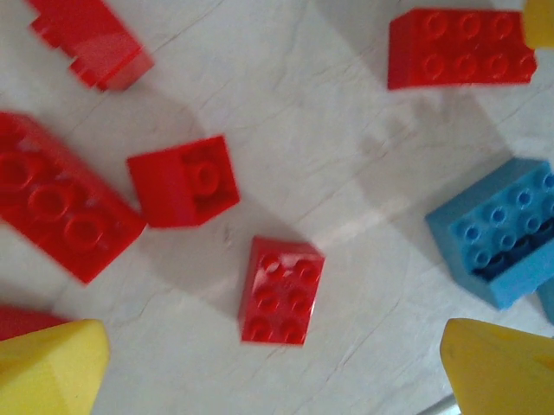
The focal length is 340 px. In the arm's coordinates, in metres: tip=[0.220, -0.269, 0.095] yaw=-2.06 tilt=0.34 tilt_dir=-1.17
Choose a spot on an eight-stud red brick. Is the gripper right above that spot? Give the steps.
Eight-stud red brick: at (459, 47)
Where the gripper would land: (238, 251)
Gap right in the picture ≈ 0.095 m
Gap up in the picture ≈ 0.092 m
Picture right, in the arm's axes = (cos(yaw), sin(yaw)) = (cos(-2.06), sin(-2.06)) = (-0.470, -0.883)
Picture up, in the arm's axes = (-sin(yaw), cos(yaw)) = (0.883, -0.470)
Move = gap right × picture right + gap up × picture up = 0.095 × (-0.470, -0.883) + 0.092 × (0.883, -0.470) = (0.037, -0.127) m
Target = tip + move = (0.220, -0.269) + (0.037, -0.127) = (0.257, -0.396) m
Distance to move = √(0.037² + (-0.127)²) = 0.132 m
Lined up (within 0.02 m)? 0.132 ≥ 0.02, so no
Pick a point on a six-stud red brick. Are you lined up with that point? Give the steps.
Six-stud red brick: at (281, 290)
Where the gripper would land: (238, 251)
Gap right in the picture ≈ 0.017 m
Gap up in the picture ≈ -0.013 m
Picture right, in the arm's axes = (cos(yaw), sin(yaw)) = (cos(-2.06), sin(-2.06)) = (-0.470, -0.883)
Picture up, in the arm's axes = (-sin(yaw), cos(yaw)) = (0.883, -0.470)
Move = gap right × picture right + gap up × picture up = 0.017 × (-0.470, -0.883) + (-0.013) × (0.883, -0.470) = (-0.019, -0.009) m
Target = tip + move = (0.220, -0.269) + (-0.019, -0.009) = (0.201, -0.278) m
Distance to move = √((-0.019)² + (-0.009)²) = 0.021 m
Lined up (within 0.02 m)? 0.021 ≥ 0.02, so no
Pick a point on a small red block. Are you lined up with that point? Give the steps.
Small red block: at (183, 180)
Where the gripper would land: (238, 251)
Gap right in the picture ≈ -0.023 m
Gap up in the picture ≈ 0.040 m
Picture right, in the arm's axes = (cos(yaw), sin(yaw)) = (cos(-2.06), sin(-2.06)) = (-0.470, -0.883)
Picture up, in the arm's axes = (-sin(yaw), cos(yaw)) = (0.883, -0.470)
Move = gap right × picture right + gap up × picture up = -0.023 × (-0.470, -0.883) + 0.040 × (0.883, -0.470) = (0.046, 0.002) m
Target = tip + move = (0.220, -0.269) + (0.046, 0.002) = (0.266, -0.267) m
Distance to move = √(0.046² + 0.002²) = 0.046 m
Lined up (within 0.02 m)? 0.046 ≥ 0.02, so no
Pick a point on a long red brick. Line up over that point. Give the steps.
Long red brick: at (61, 207)
Where the gripper would land: (238, 251)
Gap right in the picture ≈ -0.069 m
Gap up in the picture ≈ 0.030 m
Picture right, in the arm's axes = (cos(yaw), sin(yaw)) = (cos(-2.06), sin(-2.06)) = (-0.470, -0.883)
Picture up, in the arm's axes = (-sin(yaw), cos(yaw)) = (0.883, -0.470)
Move = gap right × picture right + gap up × picture up = -0.069 × (-0.470, -0.883) + 0.030 × (0.883, -0.470) = (0.059, 0.047) m
Target = tip + move = (0.220, -0.269) + (0.059, 0.047) = (0.279, -0.222) m
Distance to move = √(0.059² + 0.047²) = 0.075 m
Already lined up (within 0.02 m)? 0.075 ≥ 0.02, so no
